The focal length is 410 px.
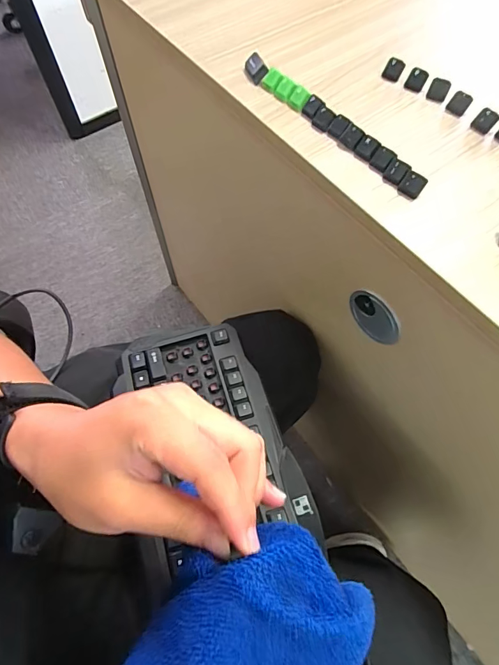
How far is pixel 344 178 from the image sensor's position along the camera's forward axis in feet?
1.14

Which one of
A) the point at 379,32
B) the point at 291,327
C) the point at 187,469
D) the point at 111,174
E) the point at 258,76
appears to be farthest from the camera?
the point at 111,174

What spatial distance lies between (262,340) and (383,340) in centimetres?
21.8

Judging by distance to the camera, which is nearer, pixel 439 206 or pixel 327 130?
pixel 439 206

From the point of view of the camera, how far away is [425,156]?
1.185 feet

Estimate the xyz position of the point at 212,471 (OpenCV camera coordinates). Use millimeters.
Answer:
(-17, 63, 186)

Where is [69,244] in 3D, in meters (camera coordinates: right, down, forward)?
(-0.558, -0.275, 1.276)

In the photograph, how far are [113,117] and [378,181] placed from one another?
1402mm

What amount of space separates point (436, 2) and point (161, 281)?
2.909ft

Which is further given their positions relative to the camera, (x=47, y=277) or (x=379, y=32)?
(x=47, y=277)

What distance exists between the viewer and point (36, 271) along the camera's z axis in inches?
48.46

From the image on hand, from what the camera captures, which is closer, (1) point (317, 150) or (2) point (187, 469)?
(2) point (187, 469)

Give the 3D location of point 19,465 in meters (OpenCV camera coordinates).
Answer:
(-0.127, 0.074, 0.227)

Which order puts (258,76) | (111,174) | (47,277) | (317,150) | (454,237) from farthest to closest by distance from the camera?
(111,174) → (47,277) → (258,76) → (317,150) → (454,237)

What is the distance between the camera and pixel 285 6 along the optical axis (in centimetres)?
47.3

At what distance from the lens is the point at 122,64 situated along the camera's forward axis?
597mm

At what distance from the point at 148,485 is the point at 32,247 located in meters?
1.28

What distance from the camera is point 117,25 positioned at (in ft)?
1.72

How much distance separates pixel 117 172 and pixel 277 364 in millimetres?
1075

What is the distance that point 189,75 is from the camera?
466 millimetres

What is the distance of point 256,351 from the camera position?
623 millimetres

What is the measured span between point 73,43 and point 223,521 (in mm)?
1687

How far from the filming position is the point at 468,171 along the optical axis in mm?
355
